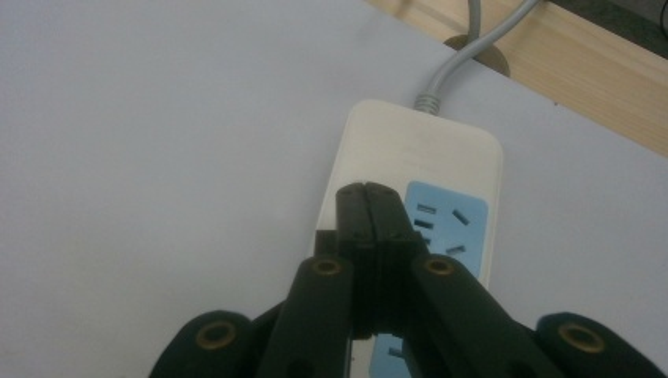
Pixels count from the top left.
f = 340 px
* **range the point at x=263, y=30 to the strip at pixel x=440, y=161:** 0.12 metres
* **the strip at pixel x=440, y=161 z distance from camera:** 0.15 metres
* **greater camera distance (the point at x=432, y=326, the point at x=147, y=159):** the point at x=147, y=159
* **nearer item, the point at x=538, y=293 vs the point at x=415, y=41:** the point at x=538, y=293
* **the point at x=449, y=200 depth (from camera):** 0.14 metres
